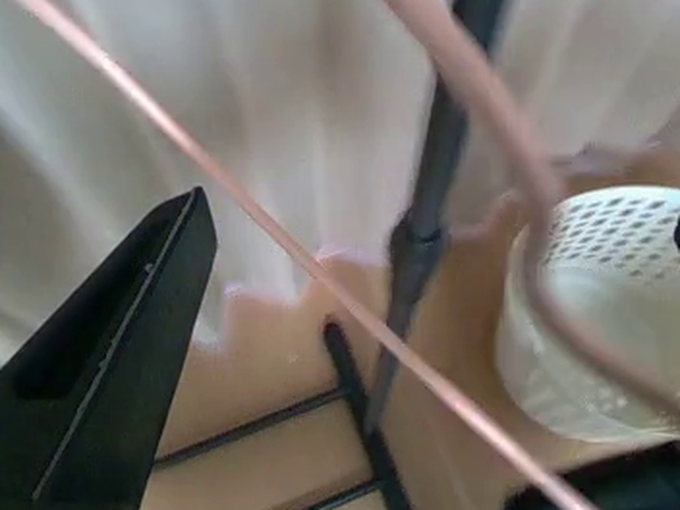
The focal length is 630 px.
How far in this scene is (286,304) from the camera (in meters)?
1.236

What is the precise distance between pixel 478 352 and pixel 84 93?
827 millimetres

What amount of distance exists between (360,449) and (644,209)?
628mm

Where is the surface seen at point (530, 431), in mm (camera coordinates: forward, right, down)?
(1106, 336, 312)

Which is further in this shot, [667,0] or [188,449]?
[188,449]

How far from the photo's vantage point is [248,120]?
67.7 centimetres

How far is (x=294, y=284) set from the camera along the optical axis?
1.191 meters

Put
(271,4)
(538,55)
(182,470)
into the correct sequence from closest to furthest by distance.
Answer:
(271,4), (538,55), (182,470)

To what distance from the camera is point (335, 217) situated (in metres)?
0.976

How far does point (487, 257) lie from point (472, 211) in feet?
0.357

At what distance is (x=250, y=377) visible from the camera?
1176mm

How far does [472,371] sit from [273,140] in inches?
25.04

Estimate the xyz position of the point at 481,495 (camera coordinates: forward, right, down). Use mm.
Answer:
(1074, 242, 409)

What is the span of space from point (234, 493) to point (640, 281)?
2.598 ft

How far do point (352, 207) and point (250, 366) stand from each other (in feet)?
1.303

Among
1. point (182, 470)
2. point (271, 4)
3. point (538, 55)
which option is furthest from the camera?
point (182, 470)

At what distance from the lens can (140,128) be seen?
26.44 inches

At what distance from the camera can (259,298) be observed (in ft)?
4.069

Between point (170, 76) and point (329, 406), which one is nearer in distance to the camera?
point (170, 76)

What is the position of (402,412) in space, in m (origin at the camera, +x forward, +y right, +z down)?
(1.134, 0.112, 0.279)

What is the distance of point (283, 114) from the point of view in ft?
2.249

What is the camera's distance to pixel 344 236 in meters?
1.053

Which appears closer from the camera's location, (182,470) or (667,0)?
(667,0)
